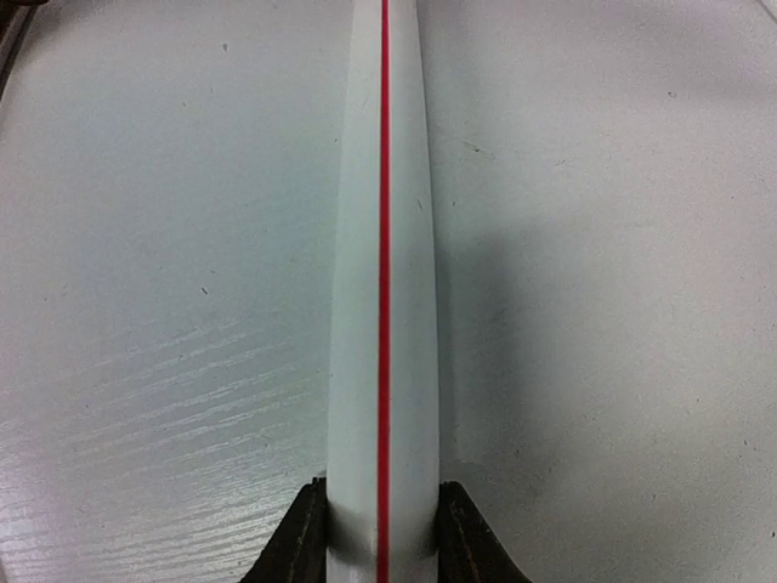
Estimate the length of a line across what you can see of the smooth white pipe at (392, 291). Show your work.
True span ≈ 2.8 cm
Endpoints: (333, 291), (435, 291)
Apparent span = 435 - 333 = 102 px
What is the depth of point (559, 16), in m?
0.158
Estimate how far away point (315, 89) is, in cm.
14.2
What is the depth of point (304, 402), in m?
0.106
